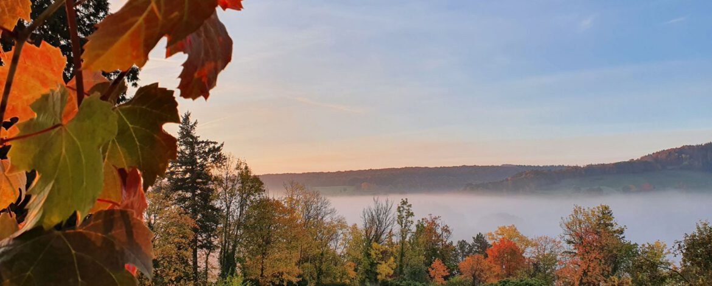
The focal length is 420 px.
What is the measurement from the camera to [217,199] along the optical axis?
12281 mm

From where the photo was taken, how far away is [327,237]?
48.2 feet

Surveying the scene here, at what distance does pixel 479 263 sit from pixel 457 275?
102 centimetres

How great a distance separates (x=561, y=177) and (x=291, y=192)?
4012cm

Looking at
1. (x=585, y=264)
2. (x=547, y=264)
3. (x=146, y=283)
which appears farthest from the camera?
(x=547, y=264)

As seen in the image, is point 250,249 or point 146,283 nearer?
point 146,283

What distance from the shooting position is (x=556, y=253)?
1753cm

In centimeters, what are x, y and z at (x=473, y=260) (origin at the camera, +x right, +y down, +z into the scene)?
(461, 463, 1653)

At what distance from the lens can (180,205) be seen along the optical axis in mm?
11875

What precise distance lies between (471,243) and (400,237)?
5.74m

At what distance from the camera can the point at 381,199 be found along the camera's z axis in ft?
58.9

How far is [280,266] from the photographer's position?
37.8 feet

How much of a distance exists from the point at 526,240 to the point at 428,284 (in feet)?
20.1

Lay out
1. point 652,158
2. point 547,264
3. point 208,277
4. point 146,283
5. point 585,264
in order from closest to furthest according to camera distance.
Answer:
point 146,283
point 208,277
point 585,264
point 547,264
point 652,158

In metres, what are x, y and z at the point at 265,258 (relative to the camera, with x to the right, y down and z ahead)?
(-2.50, 3.20, 11.62)

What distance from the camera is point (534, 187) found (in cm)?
4803

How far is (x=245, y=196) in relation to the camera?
1227 cm

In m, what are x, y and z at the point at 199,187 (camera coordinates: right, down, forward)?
(-4.54, 1.28, 12.21)

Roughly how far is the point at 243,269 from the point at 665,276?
10.1 m

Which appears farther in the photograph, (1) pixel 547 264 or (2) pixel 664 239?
(2) pixel 664 239

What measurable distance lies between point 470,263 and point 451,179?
3050 cm

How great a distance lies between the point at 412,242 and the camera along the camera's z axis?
55.1 feet
